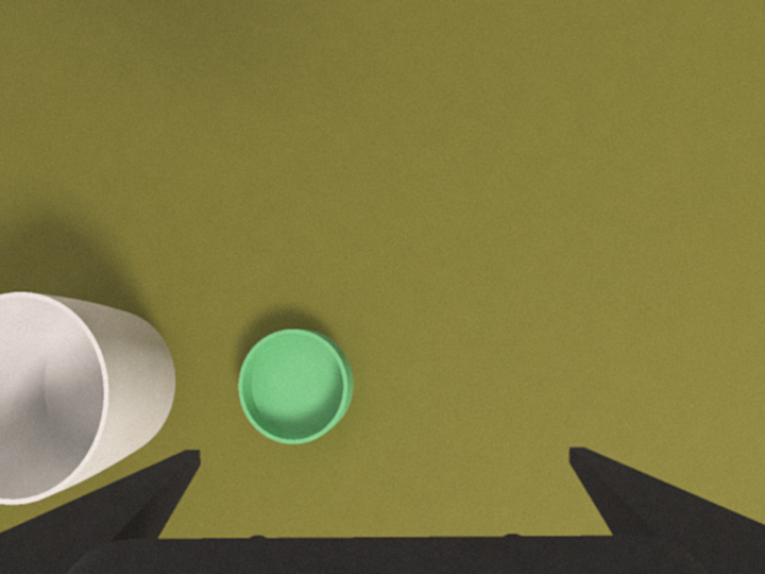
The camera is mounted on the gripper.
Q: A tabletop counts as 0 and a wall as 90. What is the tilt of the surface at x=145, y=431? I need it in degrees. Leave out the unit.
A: 83
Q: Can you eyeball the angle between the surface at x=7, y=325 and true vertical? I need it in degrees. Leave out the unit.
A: 4
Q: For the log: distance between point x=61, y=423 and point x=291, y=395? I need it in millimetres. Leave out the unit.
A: 209
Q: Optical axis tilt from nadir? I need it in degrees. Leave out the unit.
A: 10
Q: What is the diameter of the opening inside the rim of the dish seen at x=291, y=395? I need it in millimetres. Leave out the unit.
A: 81
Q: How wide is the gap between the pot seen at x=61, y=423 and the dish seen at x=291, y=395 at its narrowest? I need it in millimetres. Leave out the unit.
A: 62
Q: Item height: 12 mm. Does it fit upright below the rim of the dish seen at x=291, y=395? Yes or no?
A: Yes
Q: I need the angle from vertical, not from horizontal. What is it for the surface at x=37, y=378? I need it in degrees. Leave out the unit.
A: 8
